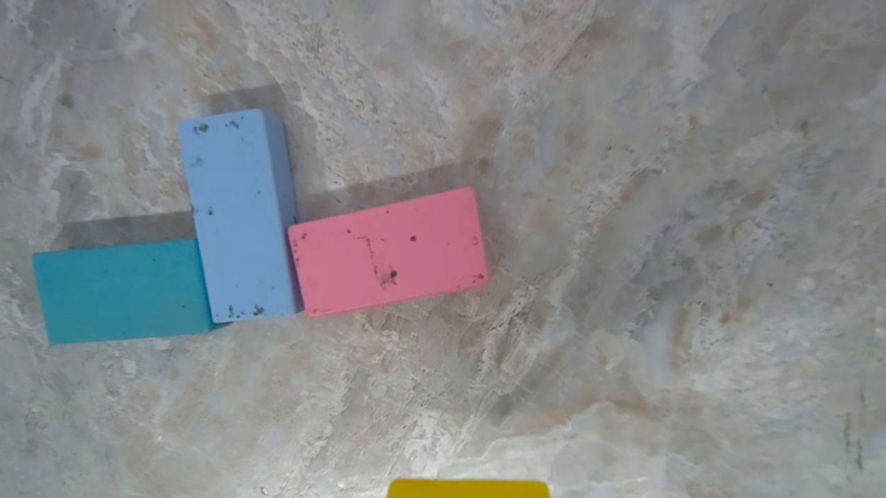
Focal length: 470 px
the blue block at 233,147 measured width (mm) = 31
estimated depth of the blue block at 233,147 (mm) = 147
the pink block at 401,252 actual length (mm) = 60
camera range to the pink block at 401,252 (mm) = 148
